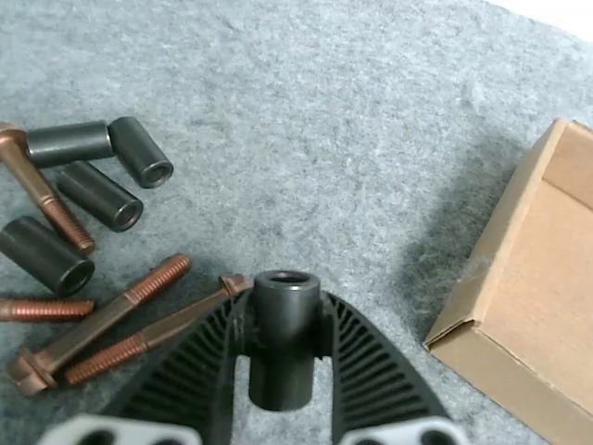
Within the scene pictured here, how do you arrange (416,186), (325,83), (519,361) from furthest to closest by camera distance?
(325,83) > (416,186) > (519,361)

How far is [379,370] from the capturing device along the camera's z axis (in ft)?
0.30

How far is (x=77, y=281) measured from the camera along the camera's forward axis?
0.530 feet

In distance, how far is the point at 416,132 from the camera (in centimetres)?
25.6

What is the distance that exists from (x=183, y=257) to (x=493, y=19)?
1.079 feet

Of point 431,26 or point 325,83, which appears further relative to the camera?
point 431,26

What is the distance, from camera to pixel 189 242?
0.608 feet

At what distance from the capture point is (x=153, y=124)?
215 millimetres

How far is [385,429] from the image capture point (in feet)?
0.24

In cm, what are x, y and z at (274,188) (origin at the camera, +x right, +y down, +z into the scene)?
(-1.6, -1.7, 21.0)

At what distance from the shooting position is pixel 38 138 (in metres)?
0.18

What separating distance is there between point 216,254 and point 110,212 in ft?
0.15

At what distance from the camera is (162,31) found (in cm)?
25.3

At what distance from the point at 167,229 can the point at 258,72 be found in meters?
0.12

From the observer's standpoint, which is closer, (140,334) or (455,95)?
(140,334)

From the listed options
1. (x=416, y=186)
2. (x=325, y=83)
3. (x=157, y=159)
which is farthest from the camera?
(x=325, y=83)

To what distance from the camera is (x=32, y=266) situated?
15.6cm

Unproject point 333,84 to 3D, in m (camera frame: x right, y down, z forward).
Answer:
(0.016, -0.086, 0.262)

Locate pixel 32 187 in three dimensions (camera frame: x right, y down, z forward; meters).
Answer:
(-0.115, -0.014, 0.175)

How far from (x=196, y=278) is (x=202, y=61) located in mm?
138

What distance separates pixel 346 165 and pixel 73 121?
0.456 feet

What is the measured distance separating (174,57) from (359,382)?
220mm

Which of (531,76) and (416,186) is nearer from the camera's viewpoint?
(416,186)
